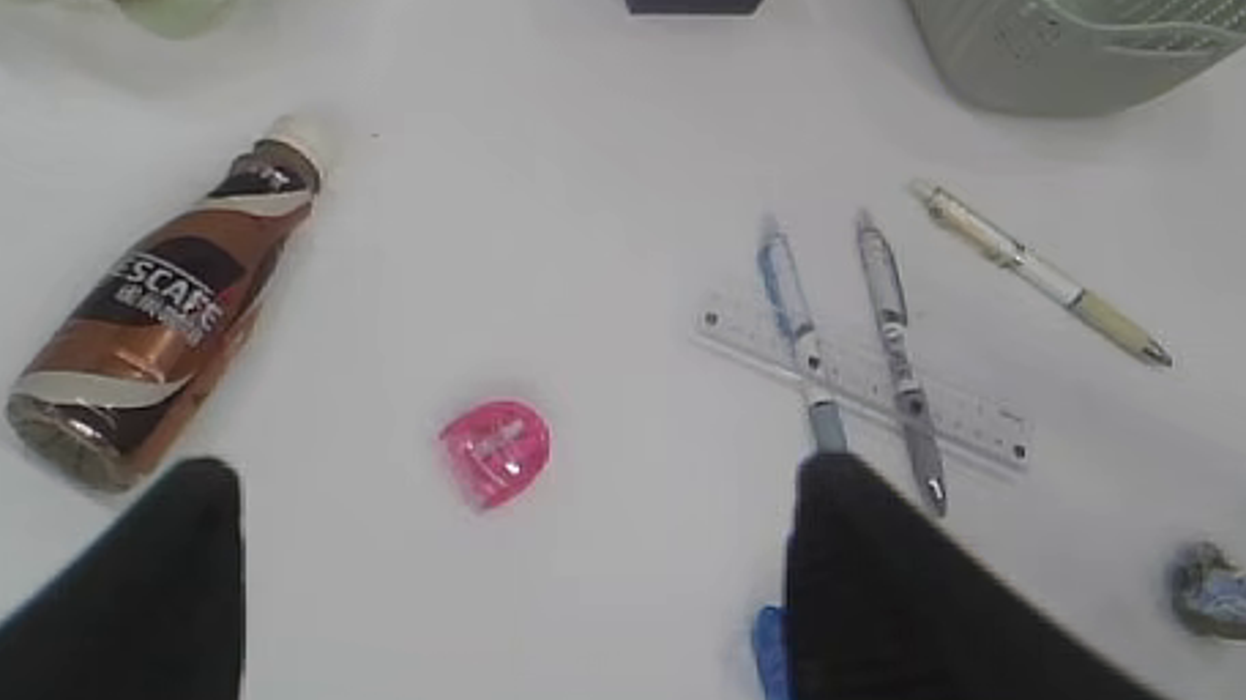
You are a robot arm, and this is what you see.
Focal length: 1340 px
For the pink pencil sharpener, the width is 4 cm.
In this image, the depth of the pink pencil sharpener is roughly 53 cm.
